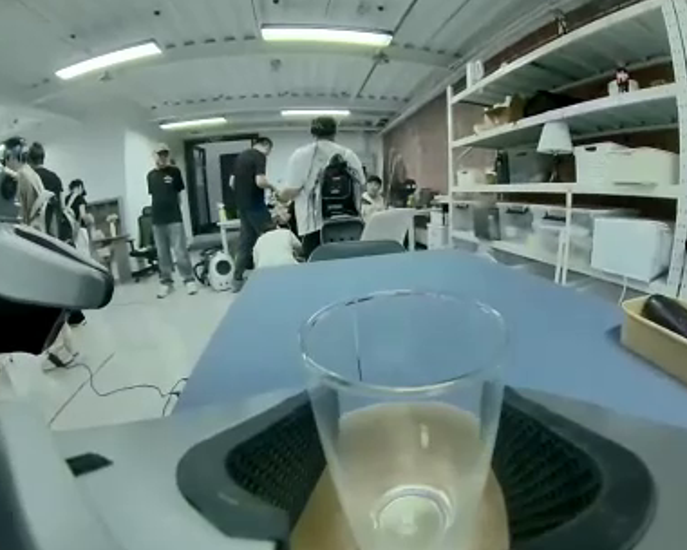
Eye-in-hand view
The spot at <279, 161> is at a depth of 17.3 ft.
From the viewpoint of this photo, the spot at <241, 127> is 17.3 ft away.
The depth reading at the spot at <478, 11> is 5.8 ft.
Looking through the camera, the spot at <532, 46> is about 5.2 ft away.
